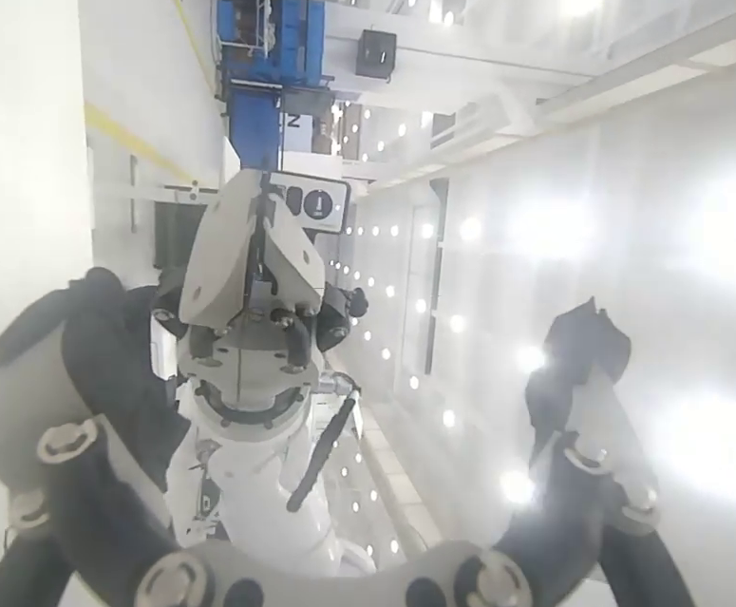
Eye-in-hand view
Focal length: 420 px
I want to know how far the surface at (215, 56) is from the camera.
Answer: 495.7 cm.
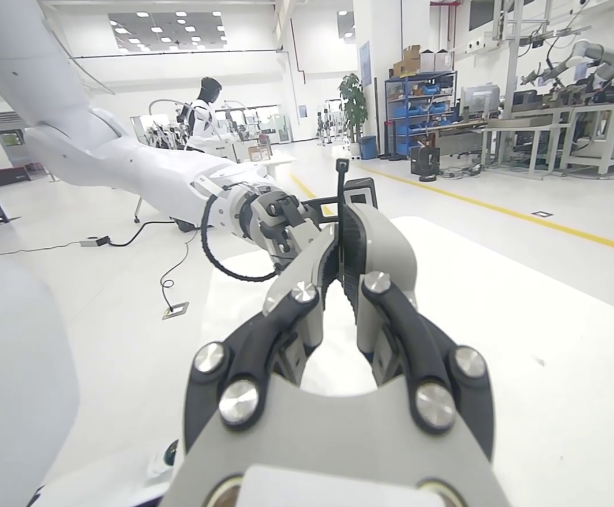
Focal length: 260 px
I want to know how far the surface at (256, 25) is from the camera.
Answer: 562.9 cm.
